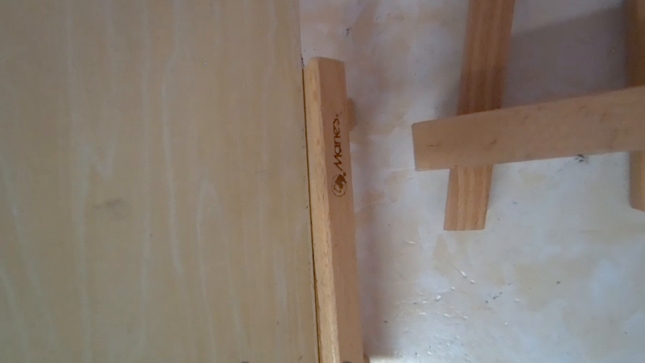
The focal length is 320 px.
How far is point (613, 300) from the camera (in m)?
0.153
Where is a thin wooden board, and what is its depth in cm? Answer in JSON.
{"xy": [618, 120], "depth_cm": 11.2}
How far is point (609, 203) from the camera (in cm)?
15.0
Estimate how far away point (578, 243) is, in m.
0.157
